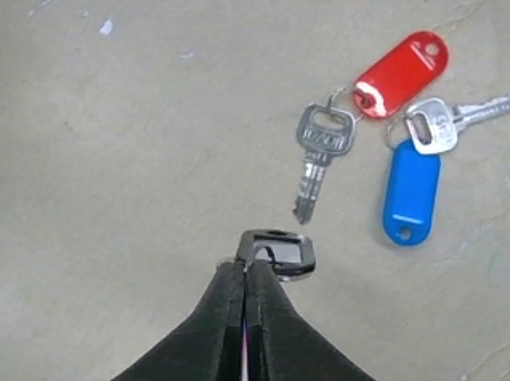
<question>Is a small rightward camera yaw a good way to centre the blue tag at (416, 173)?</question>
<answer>yes</answer>
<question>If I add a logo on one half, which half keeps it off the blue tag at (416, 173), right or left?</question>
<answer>left</answer>
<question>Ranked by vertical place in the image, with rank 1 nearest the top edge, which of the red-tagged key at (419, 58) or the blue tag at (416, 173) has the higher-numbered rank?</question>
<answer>the blue tag</answer>
